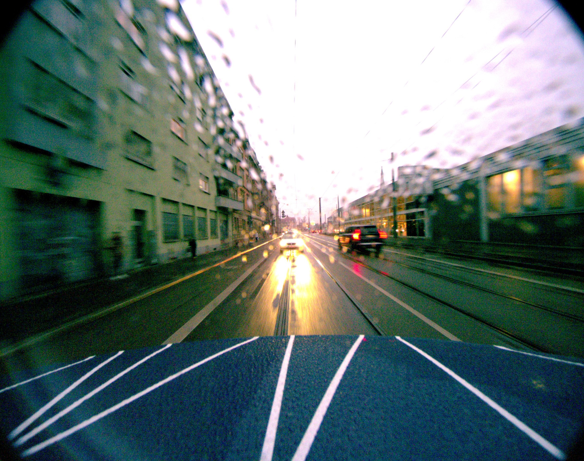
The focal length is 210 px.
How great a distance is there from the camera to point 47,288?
599 centimetres

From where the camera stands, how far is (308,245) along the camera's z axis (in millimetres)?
21354

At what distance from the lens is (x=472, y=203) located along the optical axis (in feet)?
48.9

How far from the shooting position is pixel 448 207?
17.3m

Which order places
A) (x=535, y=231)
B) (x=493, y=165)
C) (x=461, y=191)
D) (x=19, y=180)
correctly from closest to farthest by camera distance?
(x=19, y=180) → (x=535, y=231) → (x=493, y=165) → (x=461, y=191)

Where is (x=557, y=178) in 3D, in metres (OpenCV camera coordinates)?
(13.08, -2.67, 10.13)

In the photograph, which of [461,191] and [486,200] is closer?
[486,200]

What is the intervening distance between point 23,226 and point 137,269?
4421 mm

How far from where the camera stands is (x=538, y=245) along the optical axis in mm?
10995

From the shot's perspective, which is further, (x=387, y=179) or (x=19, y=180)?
(x=387, y=179)

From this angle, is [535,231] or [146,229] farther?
[535,231]

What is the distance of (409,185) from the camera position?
59.9 feet

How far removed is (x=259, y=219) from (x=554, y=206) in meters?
36.8

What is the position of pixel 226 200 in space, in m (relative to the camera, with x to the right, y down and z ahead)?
(-6.29, -3.00, 19.27)

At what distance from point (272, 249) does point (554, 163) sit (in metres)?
18.0

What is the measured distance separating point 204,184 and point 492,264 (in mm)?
18637

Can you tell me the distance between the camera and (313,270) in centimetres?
862

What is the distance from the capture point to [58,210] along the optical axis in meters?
6.32

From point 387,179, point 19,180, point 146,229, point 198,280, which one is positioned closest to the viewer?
point 19,180

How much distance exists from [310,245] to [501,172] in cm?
1516

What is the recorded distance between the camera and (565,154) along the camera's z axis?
9745 millimetres

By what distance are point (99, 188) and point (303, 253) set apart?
11086 mm

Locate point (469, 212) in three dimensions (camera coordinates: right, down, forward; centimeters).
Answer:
(1307, -153, 1517)
